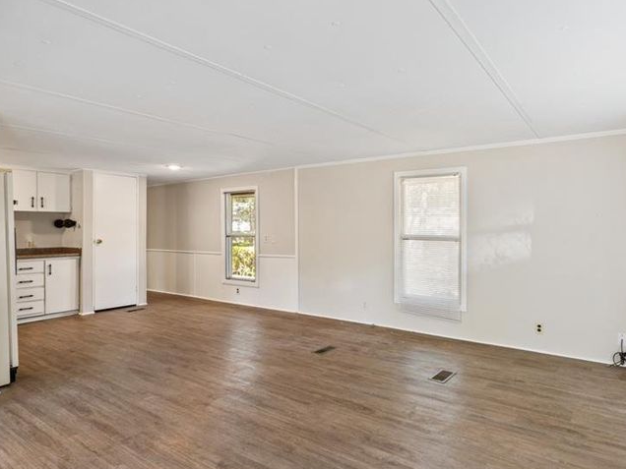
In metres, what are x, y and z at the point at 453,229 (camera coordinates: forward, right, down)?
(4.70, 1.78, -0.06)

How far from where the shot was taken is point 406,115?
3366 millimetres

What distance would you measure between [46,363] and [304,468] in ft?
11.0

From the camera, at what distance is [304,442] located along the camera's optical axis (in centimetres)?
250

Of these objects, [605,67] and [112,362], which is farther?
[112,362]

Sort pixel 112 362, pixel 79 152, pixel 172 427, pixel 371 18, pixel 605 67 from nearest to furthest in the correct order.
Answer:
pixel 371 18
pixel 605 67
pixel 172 427
pixel 112 362
pixel 79 152

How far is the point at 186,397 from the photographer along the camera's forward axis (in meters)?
3.29

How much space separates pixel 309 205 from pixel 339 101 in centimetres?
319

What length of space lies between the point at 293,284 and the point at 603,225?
173 inches

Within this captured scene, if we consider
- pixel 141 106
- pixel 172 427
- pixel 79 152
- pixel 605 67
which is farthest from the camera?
pixel 79 152

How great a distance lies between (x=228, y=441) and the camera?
2563 millimetres

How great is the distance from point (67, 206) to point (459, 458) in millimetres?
7071

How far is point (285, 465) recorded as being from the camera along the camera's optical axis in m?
2.27

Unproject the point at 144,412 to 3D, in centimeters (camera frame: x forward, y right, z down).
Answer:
(304, -125, 134)

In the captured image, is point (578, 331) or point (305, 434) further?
point (578, 331)

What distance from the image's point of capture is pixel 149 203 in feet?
29.9

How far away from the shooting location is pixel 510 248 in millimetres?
4279

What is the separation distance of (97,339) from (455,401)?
14.3 ft

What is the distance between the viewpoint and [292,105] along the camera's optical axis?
3194 mm

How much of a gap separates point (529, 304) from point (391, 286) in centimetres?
176

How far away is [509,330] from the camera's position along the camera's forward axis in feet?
14.0

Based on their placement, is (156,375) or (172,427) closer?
(172,427)

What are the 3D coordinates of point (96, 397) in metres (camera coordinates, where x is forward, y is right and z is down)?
(3.36, -1.74, 1.34)
